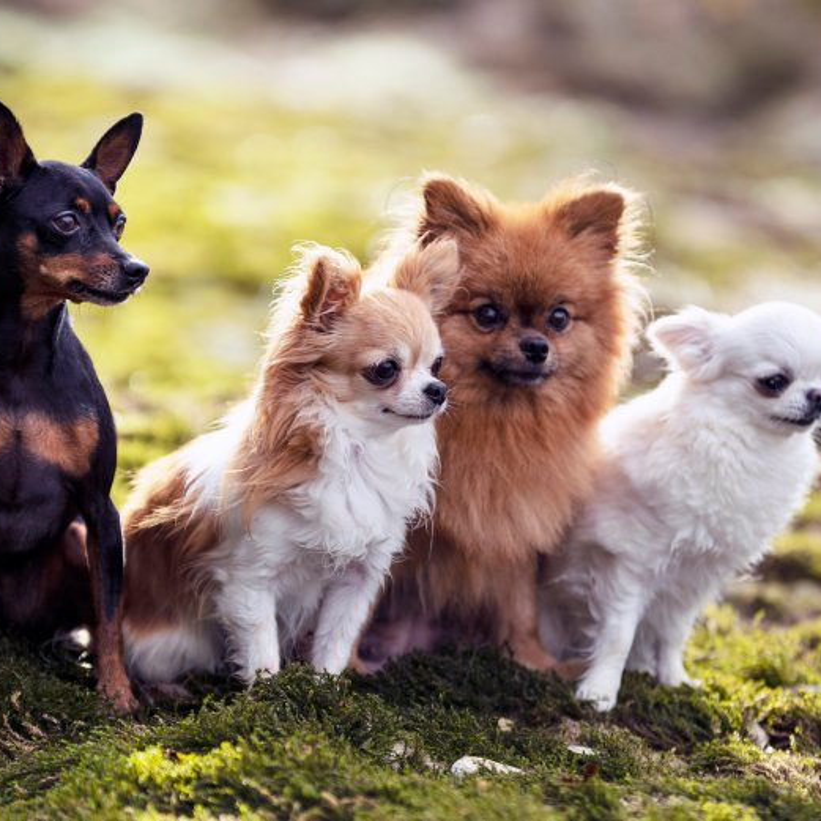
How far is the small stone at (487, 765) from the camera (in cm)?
392.0
